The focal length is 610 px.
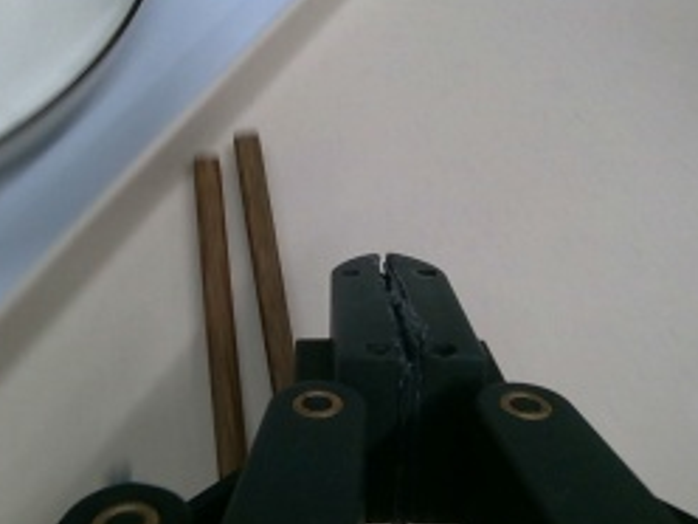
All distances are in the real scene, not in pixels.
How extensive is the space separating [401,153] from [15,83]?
4.07 inches

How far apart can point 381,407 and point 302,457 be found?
0.046 feet

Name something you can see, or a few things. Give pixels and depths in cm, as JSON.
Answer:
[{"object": "chopsticks", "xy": [218, 280], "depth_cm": 14.6}]

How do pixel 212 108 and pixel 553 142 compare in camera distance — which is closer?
pixel 212 108

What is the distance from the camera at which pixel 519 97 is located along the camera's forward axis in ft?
0.616

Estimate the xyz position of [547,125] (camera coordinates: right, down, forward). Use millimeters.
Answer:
(59, -41, 185)

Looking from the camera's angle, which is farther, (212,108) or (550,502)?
(212,108)

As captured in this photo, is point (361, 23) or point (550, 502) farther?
point (361, 23)

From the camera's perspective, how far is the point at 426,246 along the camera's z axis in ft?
0.532

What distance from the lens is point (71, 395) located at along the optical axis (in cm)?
13.2

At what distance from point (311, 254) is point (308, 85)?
0.053m

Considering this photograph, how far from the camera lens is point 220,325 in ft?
0.468

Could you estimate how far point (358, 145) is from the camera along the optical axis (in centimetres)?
17.1

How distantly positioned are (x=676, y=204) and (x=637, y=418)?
0.067 metres

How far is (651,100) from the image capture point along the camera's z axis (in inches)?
7.73

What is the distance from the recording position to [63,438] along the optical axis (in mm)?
128

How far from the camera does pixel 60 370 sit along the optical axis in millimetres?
134

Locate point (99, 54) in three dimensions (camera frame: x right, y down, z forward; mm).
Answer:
(-62, -51, 148)
